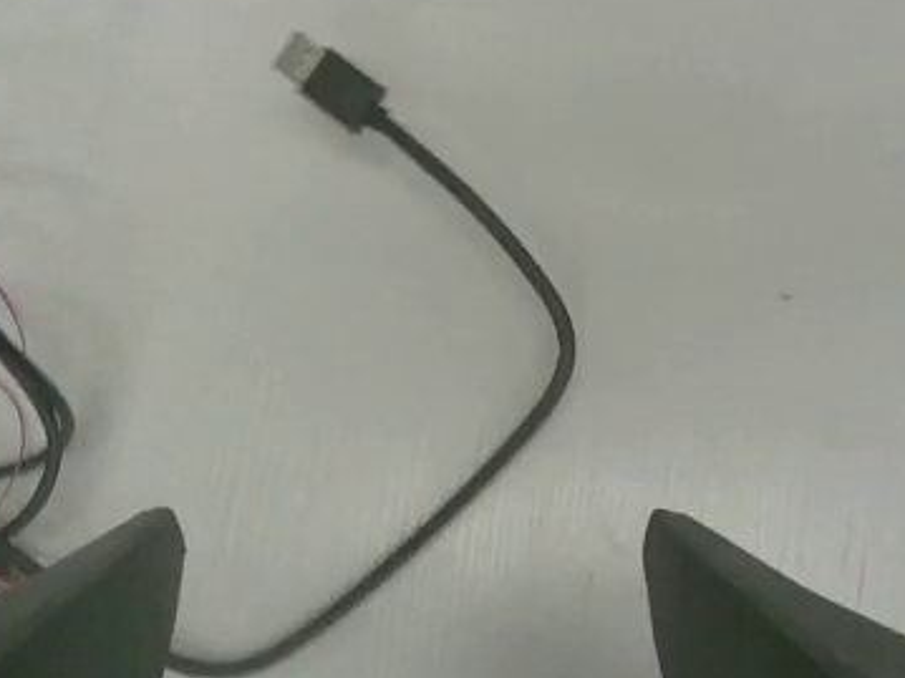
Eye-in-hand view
tcp to the flat silver plug @ column 318, row 66 along the approach axis, how far
Roughly is fine.
=> 28 centimeters
Checking alignment with the flat silver plug @ column 318, row 66: does the arm go left or right?
=> left
